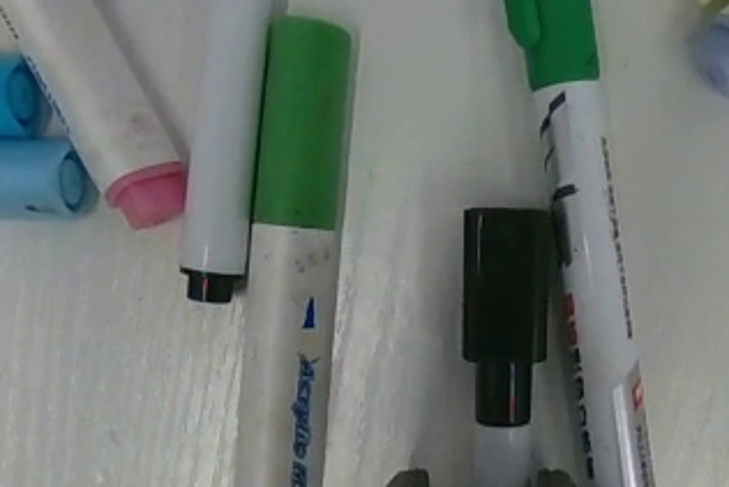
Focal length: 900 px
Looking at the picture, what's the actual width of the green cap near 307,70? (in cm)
Approximately 1.3 cm
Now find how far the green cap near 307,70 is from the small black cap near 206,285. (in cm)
Approximately 3.5 cm
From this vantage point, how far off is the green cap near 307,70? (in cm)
Approximately 13.1 cm
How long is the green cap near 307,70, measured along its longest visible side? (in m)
Approximately 0.030 m
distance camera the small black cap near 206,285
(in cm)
Approximately 13.6 cm
